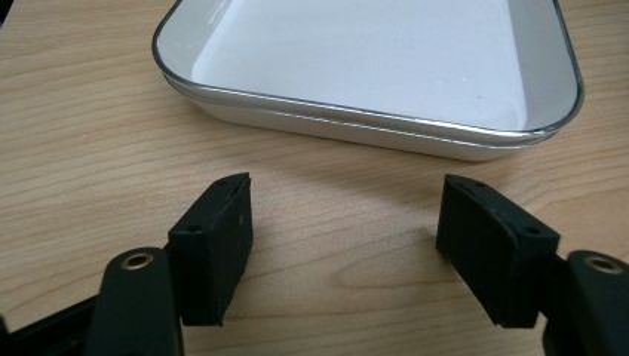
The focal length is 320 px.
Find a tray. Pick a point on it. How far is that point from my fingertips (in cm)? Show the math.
Where the fingertips would meet: pixel (342, 199), depth ≈ 11.4 cm
Tray: pixel (371, 126), depth ≈ 10.8 cm
Ahead = object depth − fingertip depth = 10.8 − 11.4 = -0.6 cm
Right of the fingertips ≈ 0.9 cm
Down from the fingertips ≈ -2.5 cm
Distance = √(ahead² + right² + down²) = √((-0.6)² + 0.9² + (-2.5)²) = 2.7 cm
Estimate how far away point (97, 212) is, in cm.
11.8
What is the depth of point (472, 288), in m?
0.08
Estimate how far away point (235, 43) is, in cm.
15.6
